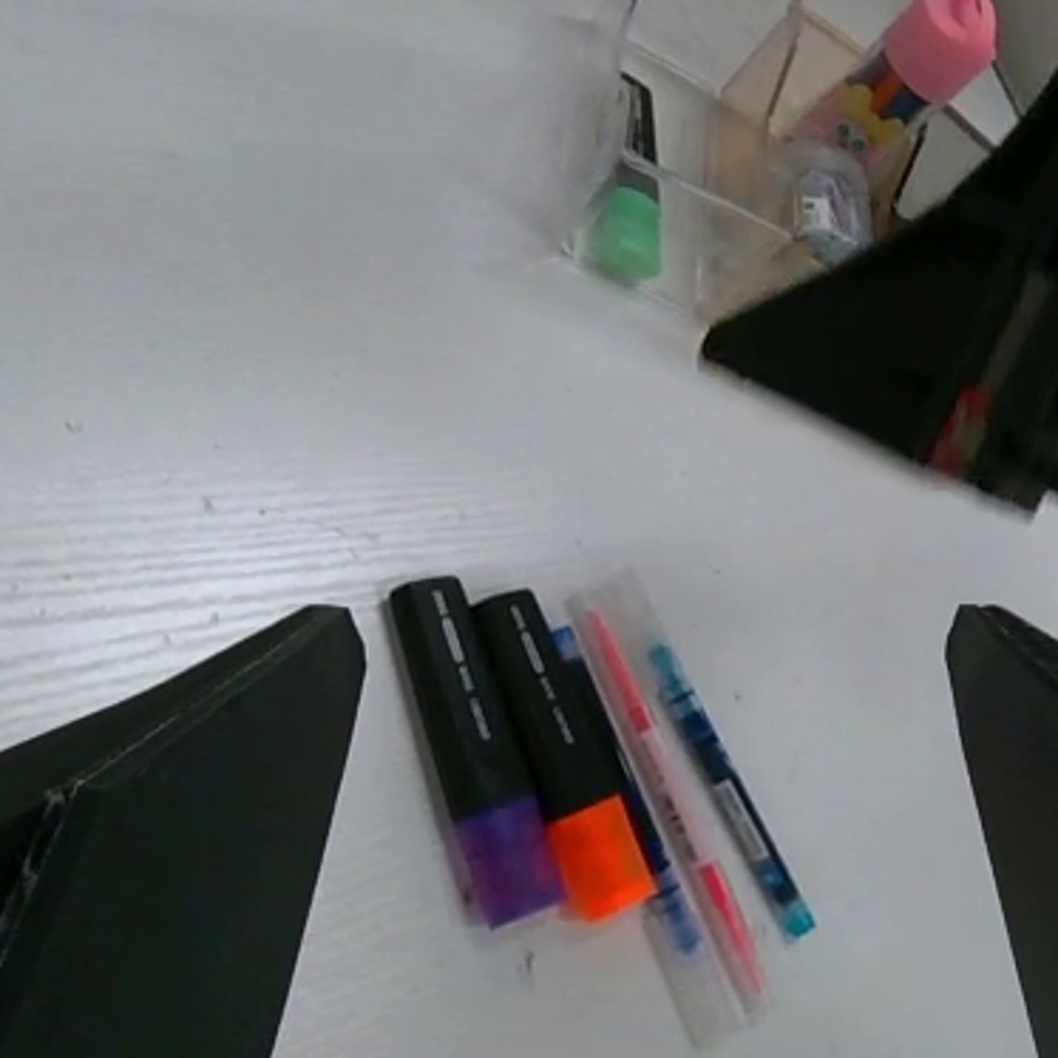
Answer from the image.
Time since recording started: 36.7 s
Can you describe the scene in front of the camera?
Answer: Several pens and thick black markers with coloured ends lie side by side on a white surface. Behind them is a clear organizer holding a green-ended marker and some other items, including something with a pink top. Dark gripper parts reach in from the edges of the view.
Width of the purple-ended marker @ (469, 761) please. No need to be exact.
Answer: 23 millimetres
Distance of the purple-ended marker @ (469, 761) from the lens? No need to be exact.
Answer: 319 millimetres
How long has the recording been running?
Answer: The recording has been running for 36.7 seconds.
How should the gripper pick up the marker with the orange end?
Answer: Grip it across the middle of its barrel.
